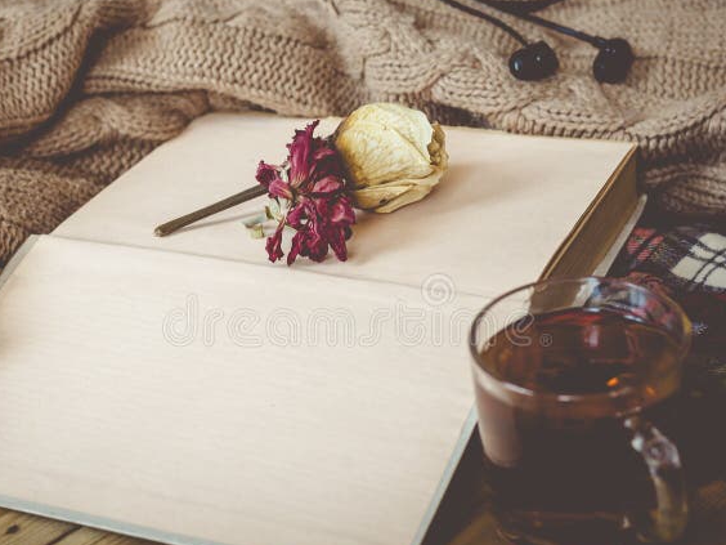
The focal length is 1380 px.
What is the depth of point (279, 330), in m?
0.529
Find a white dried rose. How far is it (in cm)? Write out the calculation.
Pixel: (390, 155)
Edge pixels: (350, 115), (428, 193)
Size in the image = √((428 − 350)² + (193 − 115)²) = 110 px
Real size ≈ 4.5 cm
Distance = focal length × real size / size in the image = 1380 × 4.5 / 110 = 56.5 cm
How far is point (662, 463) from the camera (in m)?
0.420
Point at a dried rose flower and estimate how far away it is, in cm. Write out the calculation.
Pixel: (308, 200)
Edge pixels: (304, 129), (313, 260)
Size in the image = √((313 − 304)² + (260 − 129)²) = 131 px
Real size ≈ 5.3 cm
Distance = focal length × real size / size in the image = 1380 × 5.3 / 131 = 55.8 cm
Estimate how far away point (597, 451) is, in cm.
43.2
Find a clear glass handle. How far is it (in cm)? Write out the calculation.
Pixel: (663, 482)
Edge pixels: (648, 421), (671, 540)
Size in the image = √((671 − 648)² + (540 − 421)²) = 121 px
Real size ≈ 3.7 cm
Distance = focal length × real size / size in the image = 1380 × 3.7 / 121 = 42.2 cm
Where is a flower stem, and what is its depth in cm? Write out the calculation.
Pixel: (209, 210)
Edge pixels: (155, 233), (264, 187)
Size in the image = √((264 − 155)² + (233 − 187)²) = 118 px
Real size ≈ 5.0 cm
Distance = focal length × real size / size in the image = 1380 × 5.0 / 118 = 58.5 cm
